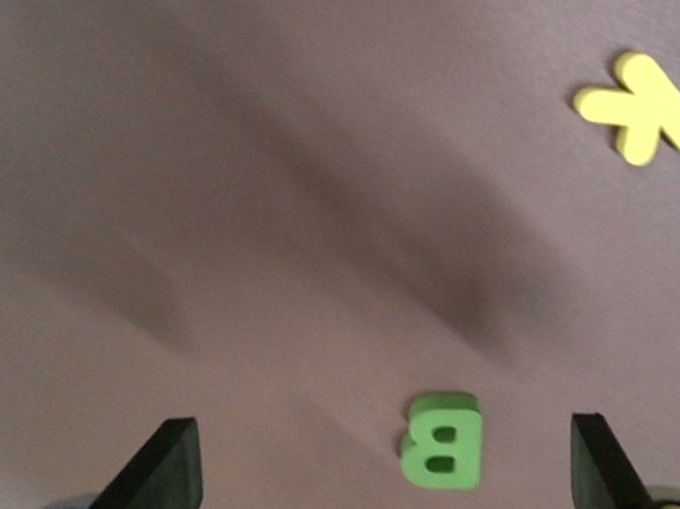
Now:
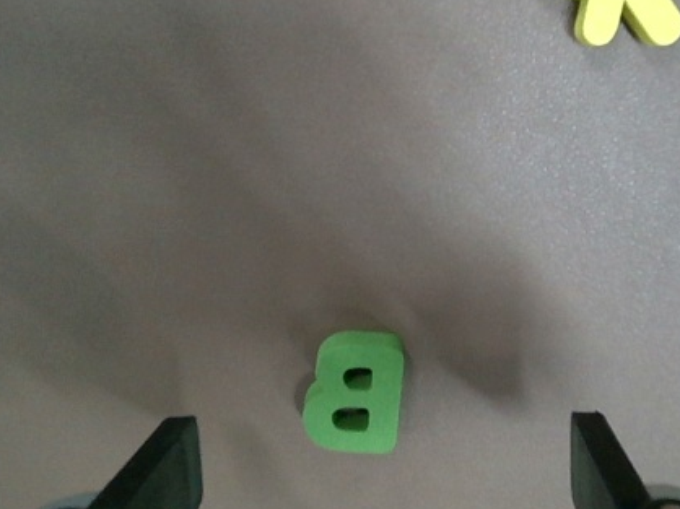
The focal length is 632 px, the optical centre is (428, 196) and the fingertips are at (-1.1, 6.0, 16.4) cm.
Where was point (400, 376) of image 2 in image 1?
[479, 431]
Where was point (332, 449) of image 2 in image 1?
[426, 487]
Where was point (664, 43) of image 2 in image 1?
out of view
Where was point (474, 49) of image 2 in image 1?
[527, 166]
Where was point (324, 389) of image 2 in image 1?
[417, 442]
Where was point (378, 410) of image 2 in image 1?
[462, 457]
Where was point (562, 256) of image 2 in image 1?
[613, 329]
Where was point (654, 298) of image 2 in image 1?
out of view
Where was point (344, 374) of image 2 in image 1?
[432, 431]
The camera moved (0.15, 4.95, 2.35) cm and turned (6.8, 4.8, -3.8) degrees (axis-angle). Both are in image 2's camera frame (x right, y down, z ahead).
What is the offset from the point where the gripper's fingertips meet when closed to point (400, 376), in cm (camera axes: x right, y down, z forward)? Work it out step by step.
Match in image 1: (479, 431)
Lens distortion: small
Without the rotation = (479, 431) rotated by (-6.8, -4.8, 3.8) degrees = (408, 521)
Disparity in y = 521 - 376 = 145 px
Pixels from centre = 521 - 196 = 325 px
Depth = (focal length · move down - pixels from centre · move ahead) / disparity = (632 · 4.95 - 325 · 2.35) / 145 = (3128.4 - 763.75) / 145 = 2364.65 / 145 = 16.3 cm
Right of the camera = (x - centre x) · depth / focal length = (400 - 428) · 16.3 / 632 = -0.7 cm
Down from the camera = (y - centre y) · depth / focal length = (376 - 196) · 16.3 / 632 = 4.6 cm
From the fingertips = (right, down, depth) - fingertips = (-0.7, 4.6, 16.3) - (-1.1, 6.0, 16.4) = (0.4, -1.4, -0.1) cm
Between the fingers? maybe
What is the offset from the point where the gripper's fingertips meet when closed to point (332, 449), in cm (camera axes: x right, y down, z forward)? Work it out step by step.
Match in image 1: (426, 487)
Lens distortion: small
Without the rotation = (426, 487) rotated by (-6.8, -4.8, 3.8) degrees = (348, 583)
Disparity in y = 583 - 449 = 134 px
Pixels from centre = 583 - 196 = 387 px
Depth = (focal length · move down - pixels from centre · move ahead) / disparity = (632 · 4.95 - 387 · 2.35) / 134 = (3128.4 - 909.45) / 134 = 2218.95 / 134 = 16.6 cm
Right of the camera = (x - centre x) · depth / focal length = (332 - 428) · 16.6 / 632 = -2.5 cm
Down from the camera = (y - centre y) · depth / focal length = (449 - 196) · 16.6 / 632 = 6.6 cm
From the fingertips = (right, down, depth) - fingertips = (-2.5, 6.6, 16.6) - (-1.1, 6.0, 16.4) = (-1.4, 0.6, 0.2) cm
Between the fingers? yes
